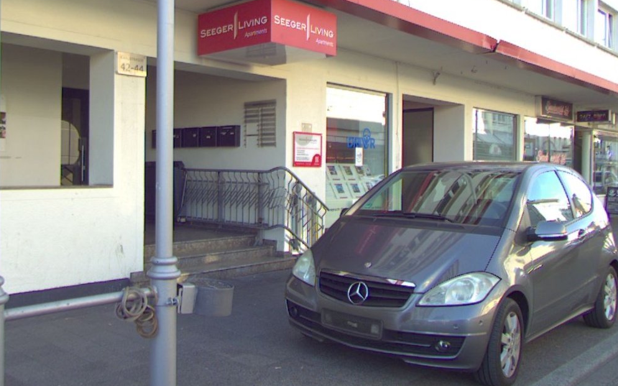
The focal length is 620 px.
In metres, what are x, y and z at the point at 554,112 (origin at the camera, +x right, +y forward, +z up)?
(6.29, 17.54, 2.06)

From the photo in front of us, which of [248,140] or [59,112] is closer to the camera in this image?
[59,112]

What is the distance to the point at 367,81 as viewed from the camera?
1077 cm

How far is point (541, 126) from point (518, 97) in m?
3.09

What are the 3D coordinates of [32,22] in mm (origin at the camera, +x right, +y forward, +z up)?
(-2777, 5813, 1661)

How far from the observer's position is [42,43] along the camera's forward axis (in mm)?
6303

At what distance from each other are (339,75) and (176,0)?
7.52 meters

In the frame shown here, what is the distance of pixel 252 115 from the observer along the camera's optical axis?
31.3 ft

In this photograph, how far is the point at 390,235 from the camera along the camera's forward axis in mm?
5053

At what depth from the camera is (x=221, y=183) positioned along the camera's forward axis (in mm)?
9727

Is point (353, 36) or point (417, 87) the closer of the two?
point (353, 36)

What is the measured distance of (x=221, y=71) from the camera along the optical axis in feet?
28.0

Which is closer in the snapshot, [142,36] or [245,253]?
[142,36]

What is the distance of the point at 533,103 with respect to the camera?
16.7 m

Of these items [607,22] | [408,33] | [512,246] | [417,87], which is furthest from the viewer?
[607,22]

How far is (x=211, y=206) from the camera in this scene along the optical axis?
33.2 feet

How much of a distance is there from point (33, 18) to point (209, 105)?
4.46 metres

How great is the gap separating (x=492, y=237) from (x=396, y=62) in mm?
7109

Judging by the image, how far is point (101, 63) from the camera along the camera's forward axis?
681cm

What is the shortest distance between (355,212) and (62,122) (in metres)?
4.90

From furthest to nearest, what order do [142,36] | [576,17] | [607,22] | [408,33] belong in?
1. [607,22]
2. [576,17]
3. [408,33]
4. [142,36]

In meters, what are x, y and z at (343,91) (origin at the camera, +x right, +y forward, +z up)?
(0.63, 12.15, 1.89)

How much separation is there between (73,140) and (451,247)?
5888 mm
